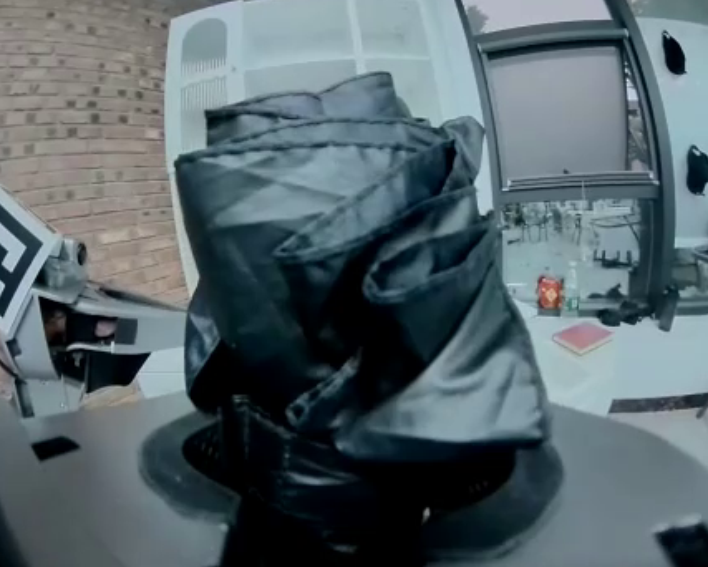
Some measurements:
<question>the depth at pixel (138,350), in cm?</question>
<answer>approx. 15.9 cm</answer>
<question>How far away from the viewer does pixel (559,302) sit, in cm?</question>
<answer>approx. 112.3 cm</answer>
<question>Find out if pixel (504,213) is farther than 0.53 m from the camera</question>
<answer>yes</answer>
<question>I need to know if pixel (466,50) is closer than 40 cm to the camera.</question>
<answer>no</answer>
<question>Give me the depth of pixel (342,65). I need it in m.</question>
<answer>approx. 0.693 m</answer>
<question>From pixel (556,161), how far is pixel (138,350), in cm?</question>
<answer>approx. 162.9 cm</answer>
